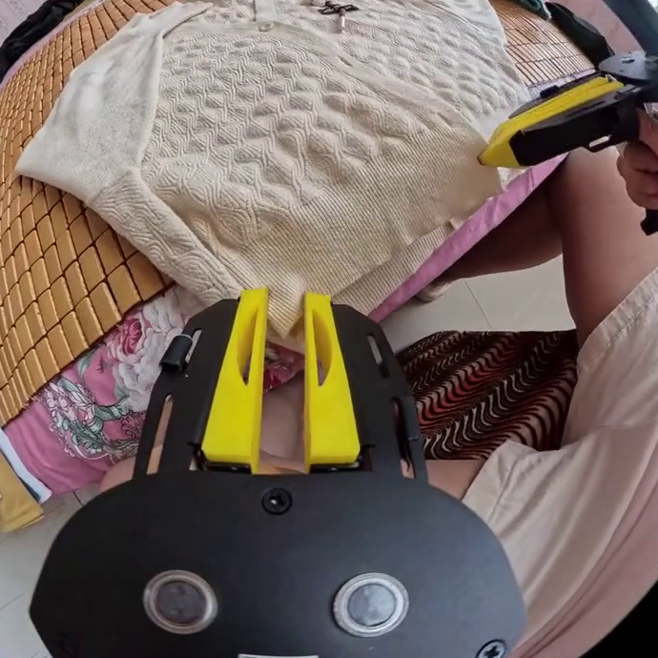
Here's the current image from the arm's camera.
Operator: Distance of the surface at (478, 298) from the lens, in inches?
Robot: It's 34.3 in away.
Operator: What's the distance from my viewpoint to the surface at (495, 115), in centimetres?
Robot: 21.1 cm from the camera.
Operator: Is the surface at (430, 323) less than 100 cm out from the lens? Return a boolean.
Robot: true
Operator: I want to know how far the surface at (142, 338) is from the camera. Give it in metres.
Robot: I'd say 0.196 m.
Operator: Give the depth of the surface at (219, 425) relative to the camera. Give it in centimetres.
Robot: I'd say 6.7 cm.
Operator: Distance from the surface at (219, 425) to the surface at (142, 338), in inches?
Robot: They're about 7.2 in apart.
